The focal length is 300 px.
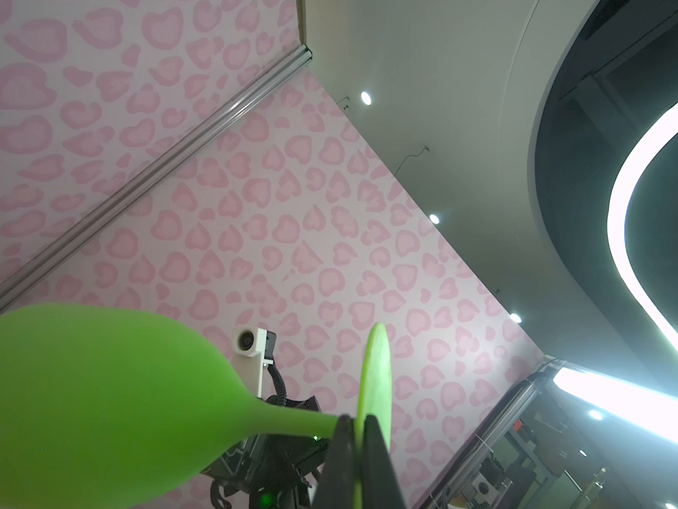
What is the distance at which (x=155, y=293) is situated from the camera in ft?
2.48

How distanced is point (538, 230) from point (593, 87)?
887 millimetres

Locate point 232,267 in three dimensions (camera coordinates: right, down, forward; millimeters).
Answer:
(-266, 31, 777)

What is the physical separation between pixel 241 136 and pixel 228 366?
759mm

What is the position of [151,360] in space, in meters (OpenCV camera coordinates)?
(-0.073, 0.039, 0.122)

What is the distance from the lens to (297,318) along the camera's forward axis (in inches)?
30.96

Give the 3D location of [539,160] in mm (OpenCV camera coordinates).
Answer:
(1362, -596, 1995)

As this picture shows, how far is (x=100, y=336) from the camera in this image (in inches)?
4.87

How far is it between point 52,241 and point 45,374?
794 millimetres

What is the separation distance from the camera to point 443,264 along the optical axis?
0.84m

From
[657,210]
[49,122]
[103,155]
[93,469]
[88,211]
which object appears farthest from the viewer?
[657,210]

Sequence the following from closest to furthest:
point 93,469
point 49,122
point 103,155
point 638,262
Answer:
point 93,469 → point 49,122 → point 103,155 → point 638,262

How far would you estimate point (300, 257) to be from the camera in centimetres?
79.7

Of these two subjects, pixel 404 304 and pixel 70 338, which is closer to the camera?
pixel 70 338

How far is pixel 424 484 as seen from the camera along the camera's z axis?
2.530 ft

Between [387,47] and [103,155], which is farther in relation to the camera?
[387,47]

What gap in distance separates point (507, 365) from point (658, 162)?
1.54m

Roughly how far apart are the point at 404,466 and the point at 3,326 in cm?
86.8

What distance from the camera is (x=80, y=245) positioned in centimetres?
73.2

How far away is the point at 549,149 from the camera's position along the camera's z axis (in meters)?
1.98

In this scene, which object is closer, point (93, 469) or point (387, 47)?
point (93, 469)

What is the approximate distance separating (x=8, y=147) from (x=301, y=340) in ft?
2.02

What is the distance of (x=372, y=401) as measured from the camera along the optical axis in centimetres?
10.4
